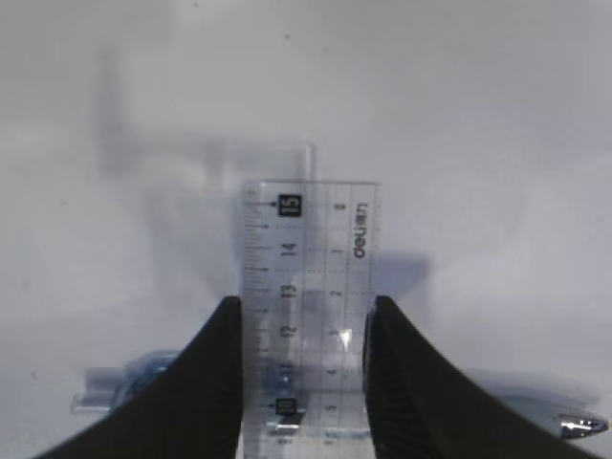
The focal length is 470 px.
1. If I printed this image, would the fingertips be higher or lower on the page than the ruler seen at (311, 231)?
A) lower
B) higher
A) lower
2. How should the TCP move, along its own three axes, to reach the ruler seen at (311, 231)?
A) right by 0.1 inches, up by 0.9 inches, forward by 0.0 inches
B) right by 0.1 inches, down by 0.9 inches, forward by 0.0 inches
A) right by 0.1 inches, up by 0.9 inches, forward by 0.0 inches
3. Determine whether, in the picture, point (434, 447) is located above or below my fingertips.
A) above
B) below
B) below
